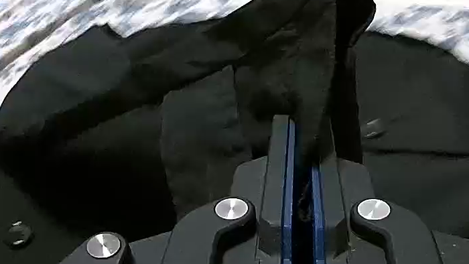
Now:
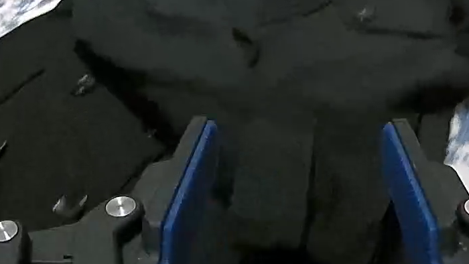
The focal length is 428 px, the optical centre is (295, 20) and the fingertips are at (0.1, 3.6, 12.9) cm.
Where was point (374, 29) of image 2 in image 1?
[387, 148]
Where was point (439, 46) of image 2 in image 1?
out of view
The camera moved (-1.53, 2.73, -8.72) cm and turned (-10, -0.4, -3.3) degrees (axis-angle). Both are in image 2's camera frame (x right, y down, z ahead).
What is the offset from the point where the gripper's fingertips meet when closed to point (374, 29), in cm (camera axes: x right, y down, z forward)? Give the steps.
In image 1: (387, 148)
Lens distortion: too large to triangulate
Estimated depth ≈ 34.6 cm
Right of the camera = (x − centre x) × depth / focal length = (374 − 295) × 34.6 / 428 = 6.4 cm
Down from the camera = (y − centre y) × depth / focal length = (29 − 20) × 34.6 / 428 = 0.7 cm
Offset = (right, down, depth) − fingertips = (6.4, 0.7, 34.6) − (0.1, 3.6, 12.9) = (6.3, -2.9, 21.7) cm
Between the fingers? no
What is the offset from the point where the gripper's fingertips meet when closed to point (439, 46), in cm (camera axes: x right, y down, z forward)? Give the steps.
In image 1: out of view, so can't triangulate
Estimated depth ≈ 31.4 cm
Right of the camera ≈ 11.1 cm
Down from the camera ≈ 2.0 cm
Offset = (right, down, depth) − fingertips = (11.1, 2.0, 31.4) − (0.1, 3.6, 12.9) = (11.0, -1.6, 18.5) cm
Between the fingers? no
